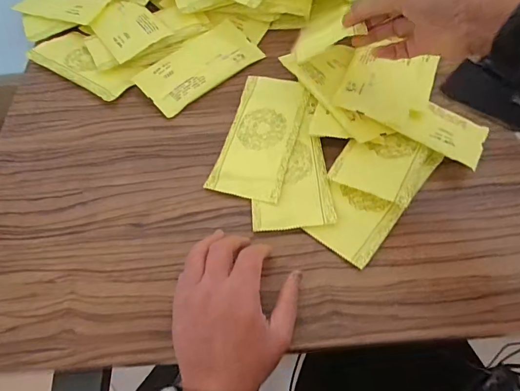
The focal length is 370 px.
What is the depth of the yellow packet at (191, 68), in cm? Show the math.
Edges: (149, 98), (245, 36)
Physical size ~ 15.9 cm
Apparent size = sqrt((245 - 149)**2 + (98 - 36)**2) = 114 px
Depth = focal length * physical size / apparent size = 370 * 15.9 / 114 = 51.6 cm
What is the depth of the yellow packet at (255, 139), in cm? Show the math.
Edges: (275, 78), (240, 197)
Physical size ~ 14.7 cm
Apparent size = sqrt((275 - 240)**2 + (197 - 78)**2) = 124 px
Depth = focal length * physical size / apparent size = 370 * 14.7 / 124 = 43.9 cm
